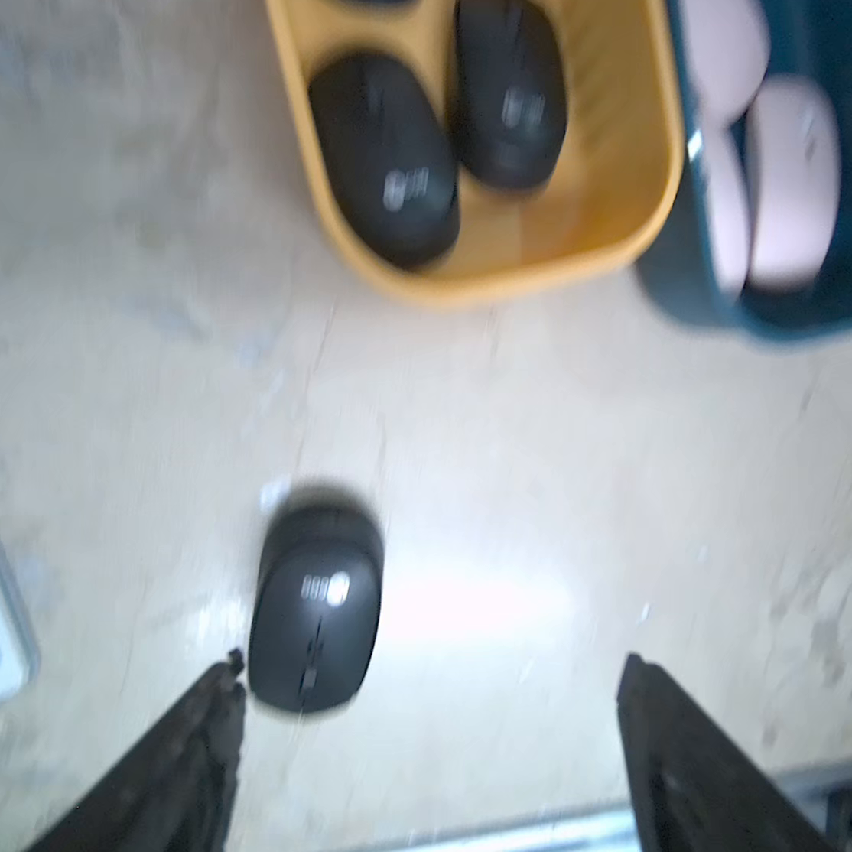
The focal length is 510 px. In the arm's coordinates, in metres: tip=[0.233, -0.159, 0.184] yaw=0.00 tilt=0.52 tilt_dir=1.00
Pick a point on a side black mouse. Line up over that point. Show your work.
Side black mouse: pixel (381, 135)
Where the gripper would land: (345, 495)
Gap right in the picture ~ 0.014 m
Gap up in the picture ~ 0.154 m
Picture right, in the arm's axes = (cos(yaw), sin(yaw)) = (cos(0.00), sin(0.00)) = (1.000, 0.000)
Picture up, in the arm's axes = (-sin(yaw), cos(yaw)) = (0.000, 1.000)
Move = gap right * picture right + gap up * picture up = 0.014 * (1.000, 0.000) + 0.154 * (0.000, 1.000) = (0.014, 0.154) m
Goal = tip + move = (0.233, -0.159) + (0.014, 0.154) = (0.247, -0.005) m
Length of the move = sqrt(0.014**2 + 0.154**2) = 0.155 m
Lined up already (within 0.02 m)? 0.155 >= 0.02, so no
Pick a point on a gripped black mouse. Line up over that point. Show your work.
Gripped black mouse: pixel (314, 619)
Where the gripper would land: (345, 495)
Gap right in the picture ~ -0.018 m
Gap up in the picture ~ -0.045 m
Picture right, in the arm's axes = (cos(yaw), sin(yaw)) = (cos(0.00), sin(0.00)) = (1.000, 0.000)
Picture up, in the arm's axes = (-sin(yaw), cos(yaw)) = (0.000, 1.000)
Move = gap right * picture right + gap up * picture up = -0.018 * (1.000, 0.000) + (-0.045) * (0.000, 1.000) = (-0.018, -0.045) m
Goal = tip + move = (0.233, -0.159) + (-0.018, -0.045) = (0.215, -0.204) m
Length of the move = sqrt((-0.018)**2 + (-0.045)**2) = 0.048 m
Lined up already (within 0.02 m)? 0.048 >= 0.02, so no
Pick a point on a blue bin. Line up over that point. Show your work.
Blue bin: pixel (850, 4)
Where the gripper would land: (345, 495)
Gap right in the picture ~ 0.283 m
Gap up in the picture ~ 0.252 m
Picture right, in the arm's axes = (cos(yaw), sin(yaw)) = (cos(0.00), sin(0.00)) = (1.000, 0.000)
Picture up, in the arm's axes = (-sin(yaw), cos(yaw)) = (0.000, 1.000)
Move = gap right * picture right + gap up * picture up = 0.283 * (1.000, 0.000) + 0.252 * (0.000, 1.000) = (0.283, 0.252) m
Goal = tip + move = (0.233, -0.159) + (0.283, 0.252) = (0.516, 0.093) m
Length of the move = sqrt(0.283**2 + 0.252**2) = 0.379 m
Lined up already (within 0.02 m)? 0.379 >= 0.02, so no
